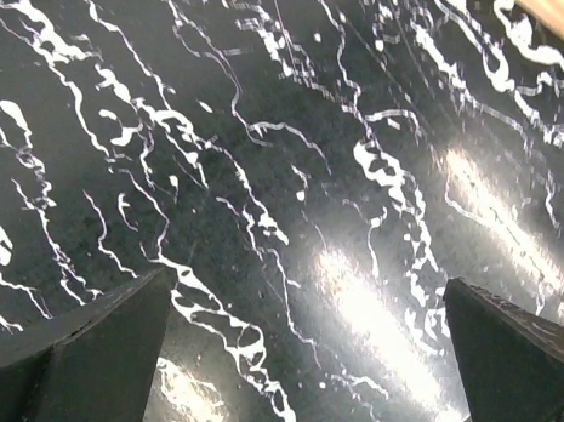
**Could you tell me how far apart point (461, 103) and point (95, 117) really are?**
roughly 0.274 m

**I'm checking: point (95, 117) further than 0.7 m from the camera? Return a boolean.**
false

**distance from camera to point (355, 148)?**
roughly 0.351 m

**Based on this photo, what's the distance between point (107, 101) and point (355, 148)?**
roughly 0.183 m

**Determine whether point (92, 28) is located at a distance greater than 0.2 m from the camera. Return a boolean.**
true

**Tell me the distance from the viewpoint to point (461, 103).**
roughly 0.362 m

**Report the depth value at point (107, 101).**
roughly 0.350 m

